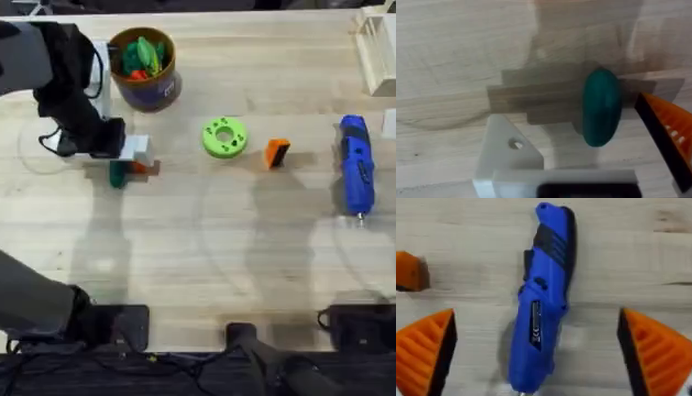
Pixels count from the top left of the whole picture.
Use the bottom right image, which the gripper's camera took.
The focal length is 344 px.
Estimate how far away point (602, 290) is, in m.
0.39
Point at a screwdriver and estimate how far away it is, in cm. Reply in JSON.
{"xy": [544, 295], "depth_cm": 35.4}
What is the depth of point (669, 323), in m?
0.39
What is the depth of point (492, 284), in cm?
39.8
